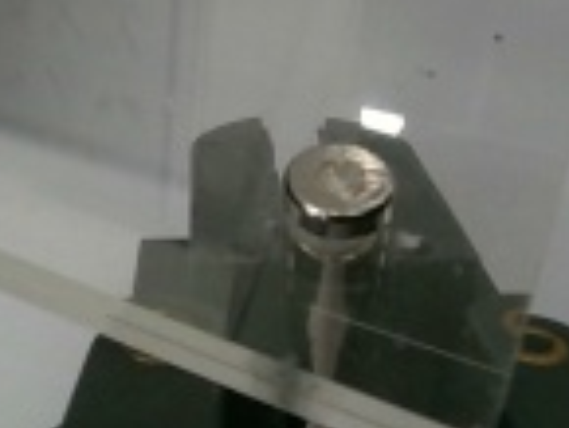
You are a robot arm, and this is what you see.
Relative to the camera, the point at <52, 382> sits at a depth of 124mm.
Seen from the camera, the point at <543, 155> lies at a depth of 125mm.
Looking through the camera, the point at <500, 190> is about 117mm away.
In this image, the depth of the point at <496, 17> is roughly 143mm.
